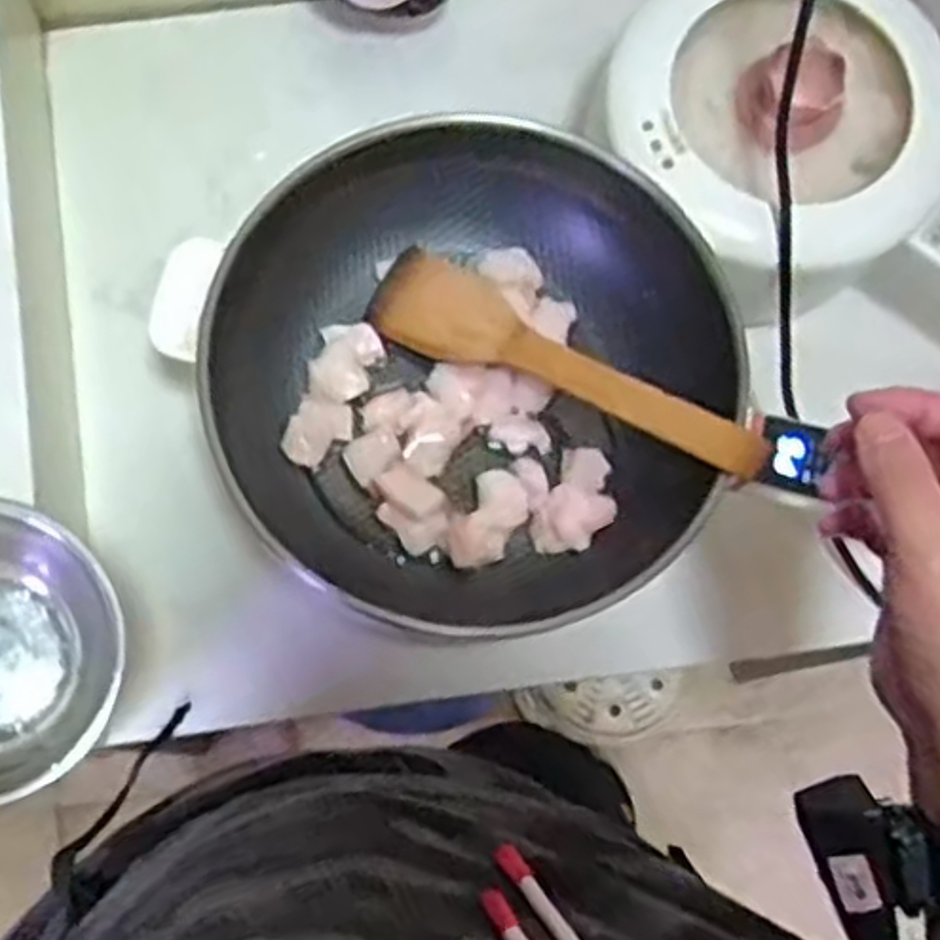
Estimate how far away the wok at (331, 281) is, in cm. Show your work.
Endpoints: (183, 360), (746, 360)
Physical size ≈ 30.7 cm
Size in the image = 746 − 183 = 563 px
Focal length ≈ 1140 px
Depth = focal length × physical size ÷ size in the image = 1140 × 30.7 ÷ 563 = 62.2 cm
